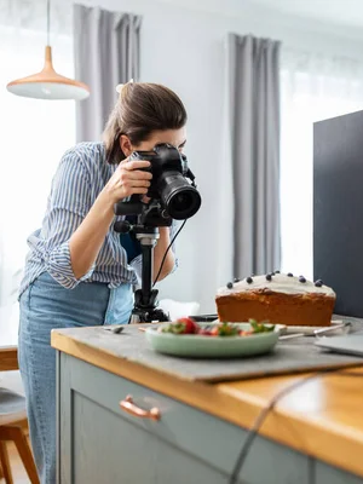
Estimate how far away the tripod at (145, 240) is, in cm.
120.5
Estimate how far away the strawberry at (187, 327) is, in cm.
79.0
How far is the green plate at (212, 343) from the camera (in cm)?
74.9
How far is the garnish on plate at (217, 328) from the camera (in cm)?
78.7
